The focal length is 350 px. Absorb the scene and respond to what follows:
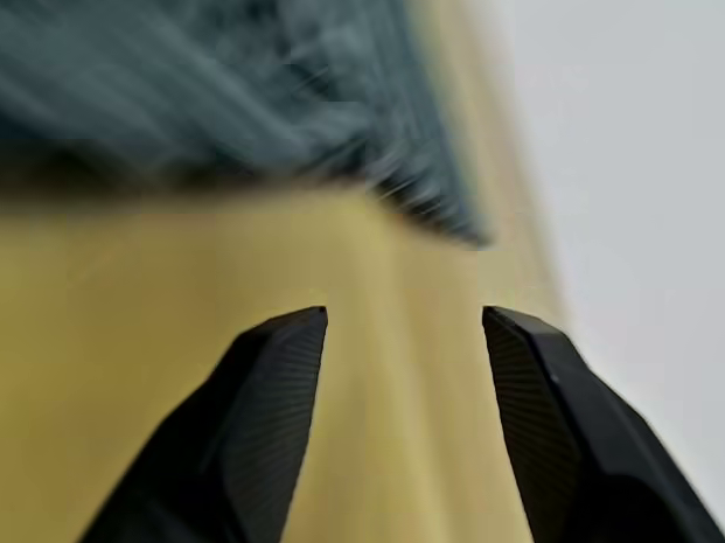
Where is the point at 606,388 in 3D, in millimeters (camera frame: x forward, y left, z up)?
(60, -43, -20)

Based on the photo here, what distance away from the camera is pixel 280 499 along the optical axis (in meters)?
0.068

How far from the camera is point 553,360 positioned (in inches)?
2.52

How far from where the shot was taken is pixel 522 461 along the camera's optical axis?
0.224 feet

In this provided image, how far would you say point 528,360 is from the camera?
6.7 cm

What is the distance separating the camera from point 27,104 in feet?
0.320

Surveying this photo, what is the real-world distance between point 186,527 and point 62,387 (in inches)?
2.83

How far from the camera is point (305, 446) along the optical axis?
0.081 metres

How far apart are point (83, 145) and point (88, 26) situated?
1.42 inches

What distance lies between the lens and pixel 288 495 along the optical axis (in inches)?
2.81

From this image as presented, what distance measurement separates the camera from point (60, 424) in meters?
0.095

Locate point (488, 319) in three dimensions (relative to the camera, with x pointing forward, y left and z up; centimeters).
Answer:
(9.1, -3.3, -1.2)

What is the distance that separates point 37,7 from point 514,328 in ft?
0.507

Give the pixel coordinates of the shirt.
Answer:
(225, 94)
